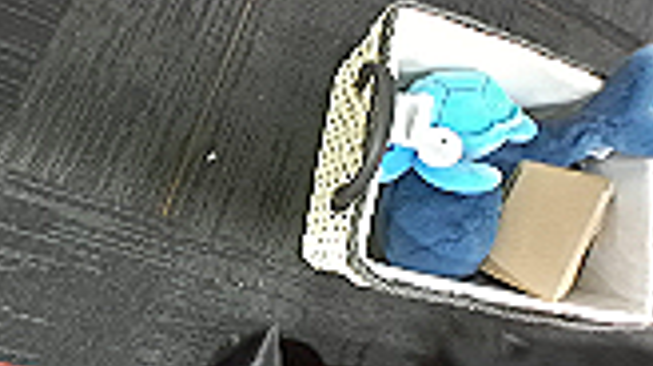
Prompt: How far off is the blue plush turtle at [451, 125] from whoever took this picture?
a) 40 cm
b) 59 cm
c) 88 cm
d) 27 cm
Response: a

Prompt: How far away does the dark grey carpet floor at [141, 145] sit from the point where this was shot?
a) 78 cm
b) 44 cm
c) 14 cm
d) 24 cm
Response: b

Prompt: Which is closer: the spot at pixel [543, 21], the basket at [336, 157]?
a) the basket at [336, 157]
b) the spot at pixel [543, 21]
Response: a

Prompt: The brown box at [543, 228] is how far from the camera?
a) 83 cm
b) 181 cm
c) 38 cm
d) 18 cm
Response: c

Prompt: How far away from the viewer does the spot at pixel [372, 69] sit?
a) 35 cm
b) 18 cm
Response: a

